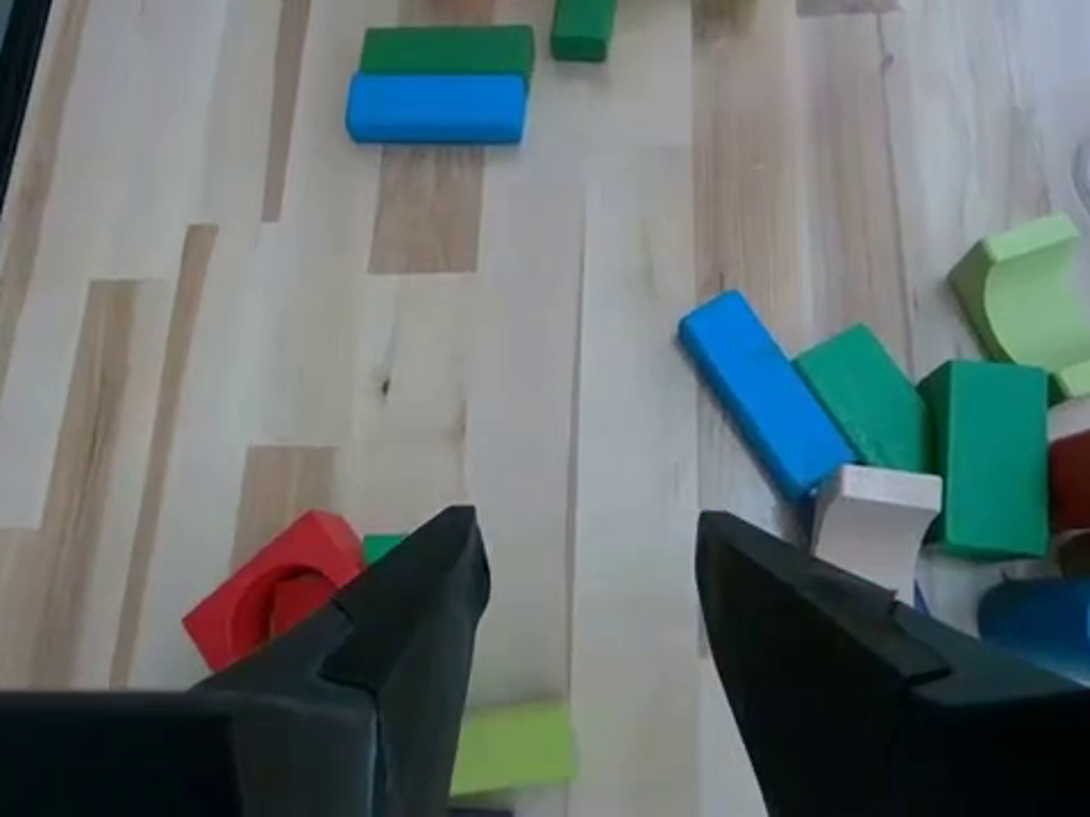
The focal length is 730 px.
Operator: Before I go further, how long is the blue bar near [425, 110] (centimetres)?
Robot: 7.7 cm
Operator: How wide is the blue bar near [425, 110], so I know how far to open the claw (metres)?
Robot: 0.028 m
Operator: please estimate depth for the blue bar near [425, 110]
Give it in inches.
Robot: 12.1 in
